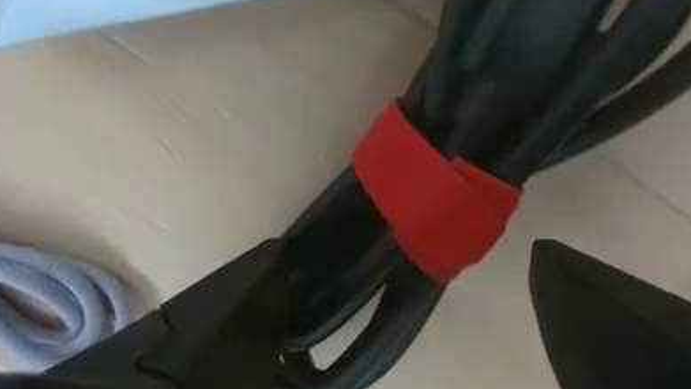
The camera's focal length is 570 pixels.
Give the depth of the surface at 409,282 relative to the camera. (Unit: cm)
10.0
Depth estimate for the red strap at 435,193, please. (Unit: cm)
8.7
i need the depth for the surface at 430,133
(Unit: cm)
9.0
Check the photo: how much farther is the surface at 244,234 than the surface at 174,313 (cm)?
5.3
How far back from the surface at 423,313 is the surface at 122,267 along the optical axis (cm)?
3.4
The surface at 598,170: more than 20 centimetres from the lens or not? Write 1 for yes and 0 for no.
0
Please compute the straight-line distance between the red strap at 435,193 and the surface at 122,267. (Unit: cm)
8.4
